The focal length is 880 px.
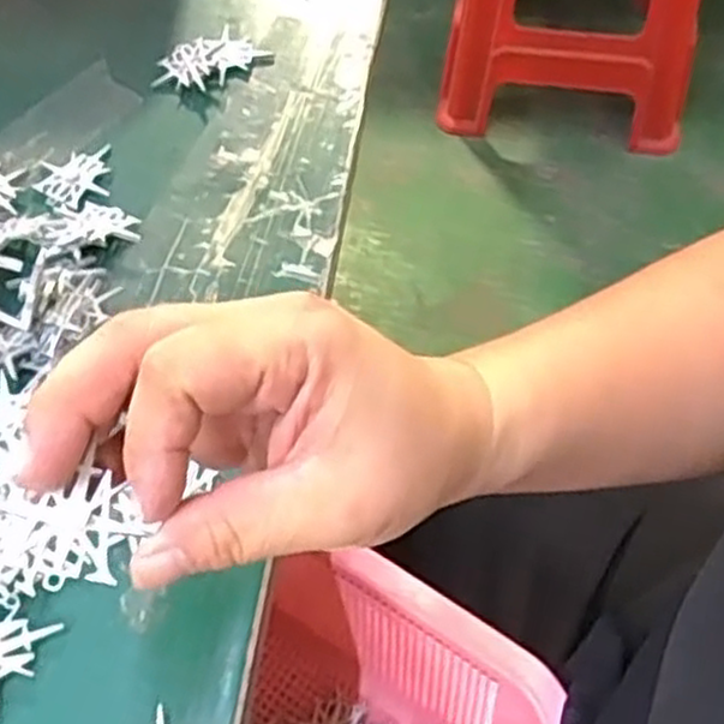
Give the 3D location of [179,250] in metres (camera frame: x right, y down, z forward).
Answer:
(-0.081, -0.051, 0.386)

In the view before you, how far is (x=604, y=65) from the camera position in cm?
129.5

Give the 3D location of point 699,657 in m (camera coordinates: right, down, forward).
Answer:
(0.084, 0.072, 0.225)

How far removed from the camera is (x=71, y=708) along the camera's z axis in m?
0.292

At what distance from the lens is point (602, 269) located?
4.316 ft

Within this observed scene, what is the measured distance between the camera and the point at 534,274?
129.6 cm

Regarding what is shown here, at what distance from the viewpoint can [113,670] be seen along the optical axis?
0.296 m

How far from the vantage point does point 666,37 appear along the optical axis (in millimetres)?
1261

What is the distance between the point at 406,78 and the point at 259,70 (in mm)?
1140

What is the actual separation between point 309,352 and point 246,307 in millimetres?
23

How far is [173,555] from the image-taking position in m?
0.226

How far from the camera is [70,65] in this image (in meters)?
0.459

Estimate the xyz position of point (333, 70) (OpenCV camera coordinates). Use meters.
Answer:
(-0.015, -0.154, 0.448)

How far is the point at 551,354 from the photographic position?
0.290 metres
